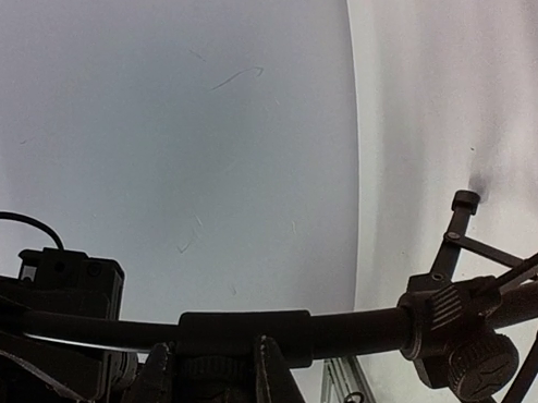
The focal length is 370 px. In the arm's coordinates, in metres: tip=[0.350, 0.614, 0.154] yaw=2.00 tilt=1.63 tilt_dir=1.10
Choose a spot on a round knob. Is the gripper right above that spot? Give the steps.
Round knob: pixel (481, 364)
Going straight down, the gripper lands at: (214, 359)
Offset right in the picture ≈ -0.012 m (measured parallel to the ground, though from here the point appears right of the landing spot)
Offset up in the picture ≈ 0.011 m
Picture right, in the arm's axes = (cos(yaw), sin(yaw)) = (cos(2.00), sin(2.00)) = (-0.416, 0.909)
Picture up, in the arm's axes = (-sin(yaw), cos(yaw)) = (-0.909, -0.416)
Move = offset right × picture right + offset up × picture up = -0.012 × (-0.416, 0.909) + 0.011 × (-0.909, -0.416) = (-0.005, -0.015) m
Target = tip + move = (0.350, 0.614) + (-0.005, -0.015) = (0.345, 0.599) m
Length of the move = √((-0.005)² + (-0.015)²) = 0.016 m
Lined up (within 0.02 m)? 0.016 < 0.02, so yes
